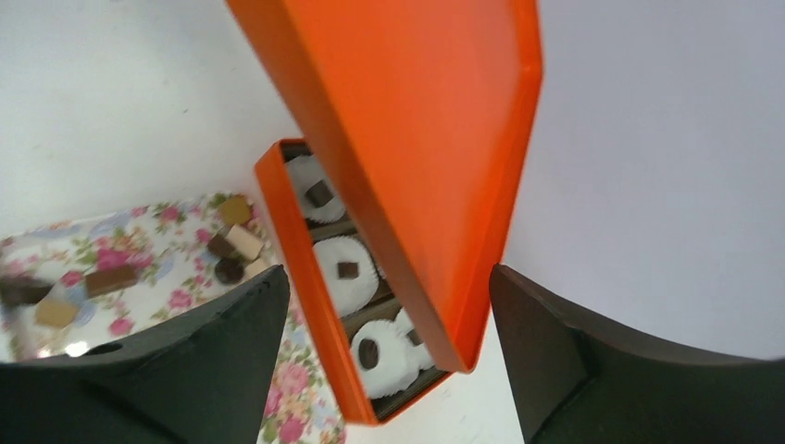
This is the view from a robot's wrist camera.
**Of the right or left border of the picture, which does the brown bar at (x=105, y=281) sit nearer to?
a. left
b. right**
a

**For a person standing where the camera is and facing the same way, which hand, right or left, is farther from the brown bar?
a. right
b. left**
a

